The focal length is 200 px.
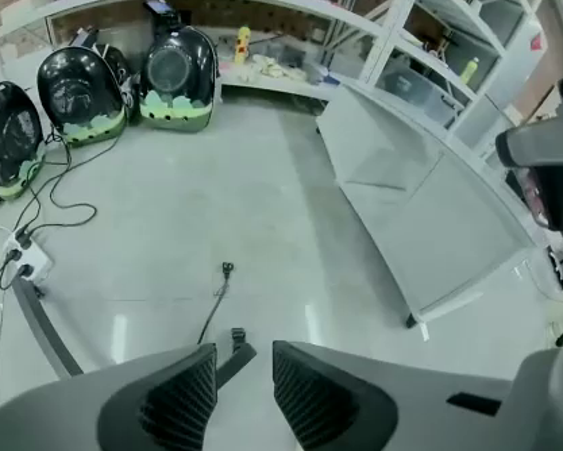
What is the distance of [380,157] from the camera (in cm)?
72.1

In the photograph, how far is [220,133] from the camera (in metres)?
0.839

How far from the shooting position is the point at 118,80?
1.946 feet

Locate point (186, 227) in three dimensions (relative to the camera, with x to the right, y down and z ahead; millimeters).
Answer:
(-266, 2, 534)

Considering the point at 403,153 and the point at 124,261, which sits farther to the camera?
the point at 403,153

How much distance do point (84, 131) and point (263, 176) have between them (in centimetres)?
72.6

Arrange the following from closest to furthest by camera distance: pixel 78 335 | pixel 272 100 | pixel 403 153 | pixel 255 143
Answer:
pixel 78 335 → pixel 403 153 → pixel 255 143 → pixel 272 100

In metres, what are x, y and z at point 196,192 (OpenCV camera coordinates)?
(-0.270, -0.112, 0.614)

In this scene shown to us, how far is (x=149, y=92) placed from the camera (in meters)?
0.605

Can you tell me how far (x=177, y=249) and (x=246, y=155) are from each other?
0.476m

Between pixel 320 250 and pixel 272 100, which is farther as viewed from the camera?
pixel 272 100

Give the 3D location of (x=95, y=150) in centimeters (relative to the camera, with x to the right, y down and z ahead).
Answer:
(-72.9, -33.0, 59.2)

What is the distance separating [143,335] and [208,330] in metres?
0.151

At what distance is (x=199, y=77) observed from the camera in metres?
0.636

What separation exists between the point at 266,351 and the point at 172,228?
41.2cm

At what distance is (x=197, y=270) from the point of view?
1.556ft

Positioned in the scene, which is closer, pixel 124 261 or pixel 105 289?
pixel 105 289

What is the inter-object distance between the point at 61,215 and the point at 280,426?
0.853 meters

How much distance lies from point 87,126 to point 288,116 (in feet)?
3.205

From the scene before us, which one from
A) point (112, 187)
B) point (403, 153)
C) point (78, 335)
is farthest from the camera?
point (403, 153)

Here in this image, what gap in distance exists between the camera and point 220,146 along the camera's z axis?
30.81 inches

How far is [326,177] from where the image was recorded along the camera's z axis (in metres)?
0.854

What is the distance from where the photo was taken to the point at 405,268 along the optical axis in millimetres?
560
